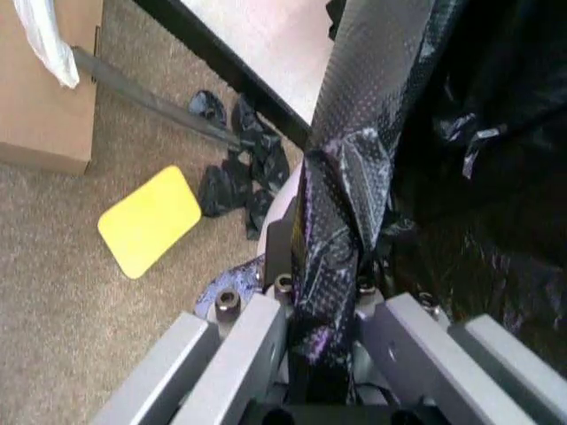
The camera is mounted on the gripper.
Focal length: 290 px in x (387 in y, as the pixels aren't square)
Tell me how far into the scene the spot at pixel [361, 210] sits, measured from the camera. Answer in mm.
84 millimetres
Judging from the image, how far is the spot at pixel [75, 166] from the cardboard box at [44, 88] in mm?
60 millimetres
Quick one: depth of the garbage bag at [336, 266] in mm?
85 millimetres
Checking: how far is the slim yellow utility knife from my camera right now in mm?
no slim yellow utility knife in this image
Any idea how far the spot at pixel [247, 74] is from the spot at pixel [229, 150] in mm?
93 millimetres
